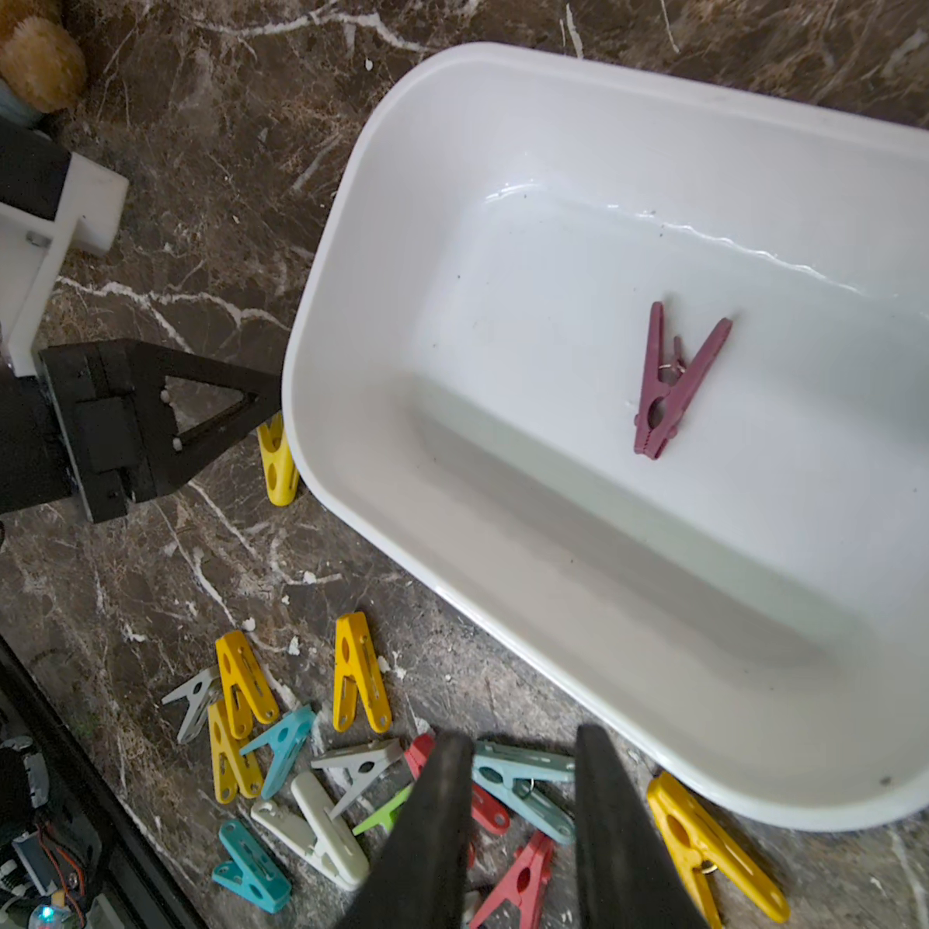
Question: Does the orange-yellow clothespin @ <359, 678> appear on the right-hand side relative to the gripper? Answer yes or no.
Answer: no

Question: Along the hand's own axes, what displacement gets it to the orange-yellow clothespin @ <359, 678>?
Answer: It's 0.082 m left, 0.121 m down and 0.126 m forward.

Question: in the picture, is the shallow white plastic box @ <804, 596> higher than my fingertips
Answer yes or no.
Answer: Yes.

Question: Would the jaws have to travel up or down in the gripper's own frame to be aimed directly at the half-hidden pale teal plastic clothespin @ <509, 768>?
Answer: Go down.

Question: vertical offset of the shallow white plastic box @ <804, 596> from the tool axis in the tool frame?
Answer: It's 0.036 m down in the gripper's frame.

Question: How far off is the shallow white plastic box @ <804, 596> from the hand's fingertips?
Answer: Around 0.136 m to the shallow white plastic box.

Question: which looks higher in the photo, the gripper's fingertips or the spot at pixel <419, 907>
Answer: In the photo, the gripper's fingertips appear higher than the spot at pixel <419, 907>.

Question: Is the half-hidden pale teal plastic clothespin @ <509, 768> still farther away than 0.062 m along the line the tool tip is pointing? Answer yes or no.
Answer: yes

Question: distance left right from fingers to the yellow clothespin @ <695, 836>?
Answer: Roughly 0.064 m right.

